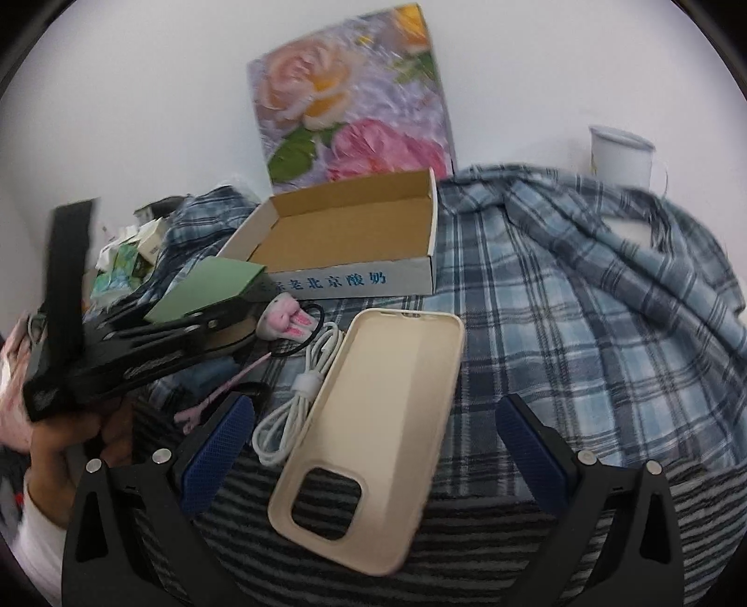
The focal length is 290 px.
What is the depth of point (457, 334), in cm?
16.0
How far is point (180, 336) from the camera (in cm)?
12.8
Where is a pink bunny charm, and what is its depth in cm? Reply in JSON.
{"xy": [285, 320], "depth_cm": 21.6}
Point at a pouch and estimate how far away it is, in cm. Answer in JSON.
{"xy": [210, 290], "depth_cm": 20.2}
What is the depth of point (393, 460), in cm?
12.7
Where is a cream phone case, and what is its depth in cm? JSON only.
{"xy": [374, 420], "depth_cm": 14.3}
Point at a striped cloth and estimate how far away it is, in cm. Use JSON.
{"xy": [466, 537], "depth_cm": 9.5}
